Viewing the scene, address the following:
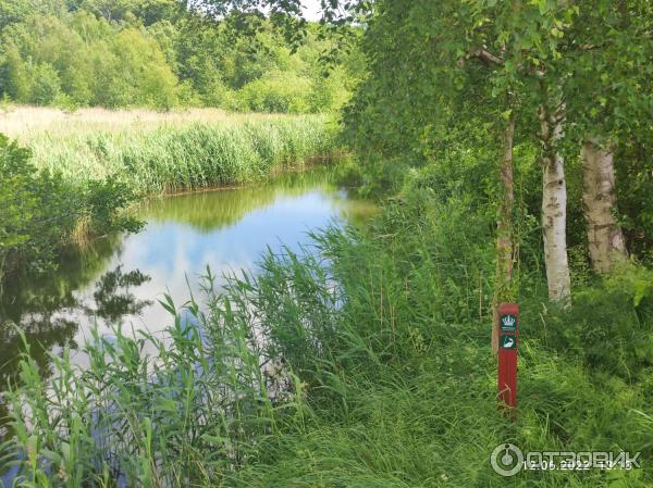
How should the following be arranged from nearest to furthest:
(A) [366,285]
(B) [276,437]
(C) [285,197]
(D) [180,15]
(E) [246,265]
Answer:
(B) [276,437] < (A) [366,285] < (D) [180,15] < (E) [246,265] < (C) [285,197]

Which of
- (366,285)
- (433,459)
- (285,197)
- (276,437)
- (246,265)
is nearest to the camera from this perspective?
(433,459)

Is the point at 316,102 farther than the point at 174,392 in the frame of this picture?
Yes

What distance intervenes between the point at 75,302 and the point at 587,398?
6591 millimetres

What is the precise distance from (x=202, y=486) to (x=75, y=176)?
943 cm

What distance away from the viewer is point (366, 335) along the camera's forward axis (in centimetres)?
466

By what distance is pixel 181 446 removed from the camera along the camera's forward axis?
358 cm

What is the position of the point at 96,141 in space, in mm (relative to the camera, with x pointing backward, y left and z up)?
(-13453, 5117, 2274)

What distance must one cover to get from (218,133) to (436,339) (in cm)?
1235

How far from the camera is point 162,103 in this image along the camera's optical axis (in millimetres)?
32469

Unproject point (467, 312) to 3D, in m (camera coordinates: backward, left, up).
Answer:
(-4.70, -1.10, -0.53)

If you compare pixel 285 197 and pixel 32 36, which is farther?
pixel 32 36

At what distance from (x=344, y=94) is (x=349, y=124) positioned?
968 inches

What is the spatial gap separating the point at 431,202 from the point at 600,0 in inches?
175

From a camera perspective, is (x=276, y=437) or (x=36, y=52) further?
(x=36, y=52)

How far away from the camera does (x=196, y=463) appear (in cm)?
348

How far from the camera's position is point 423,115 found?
3463 millimetres

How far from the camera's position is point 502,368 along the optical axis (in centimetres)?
304

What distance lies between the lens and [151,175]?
1402 centimetres

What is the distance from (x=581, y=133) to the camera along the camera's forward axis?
328cm

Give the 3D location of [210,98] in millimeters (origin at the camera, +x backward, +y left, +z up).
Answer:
(-34719, 6649, 8366)

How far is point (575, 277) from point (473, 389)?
5.29 ft

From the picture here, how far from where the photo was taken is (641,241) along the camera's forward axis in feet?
16.6
